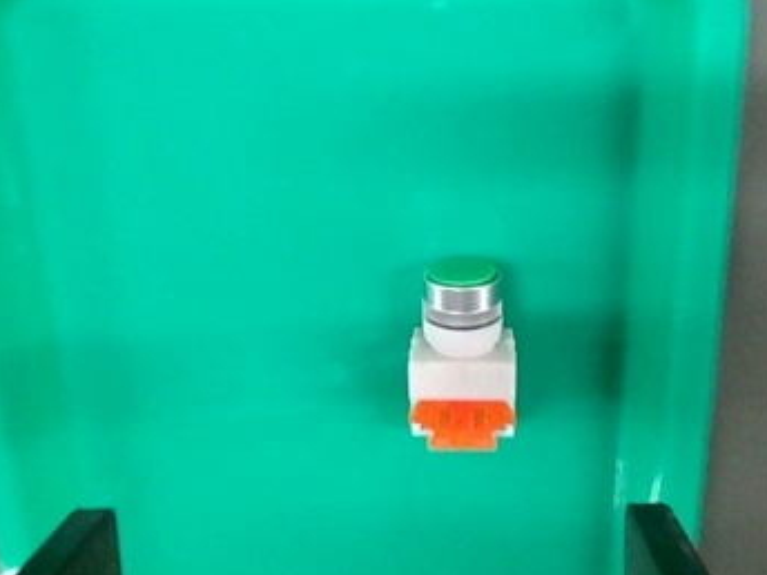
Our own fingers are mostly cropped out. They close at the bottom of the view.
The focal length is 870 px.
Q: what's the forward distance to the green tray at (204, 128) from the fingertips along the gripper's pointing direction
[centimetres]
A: 13.9
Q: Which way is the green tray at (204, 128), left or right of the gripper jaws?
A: left
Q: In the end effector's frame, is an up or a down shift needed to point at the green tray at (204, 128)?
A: up
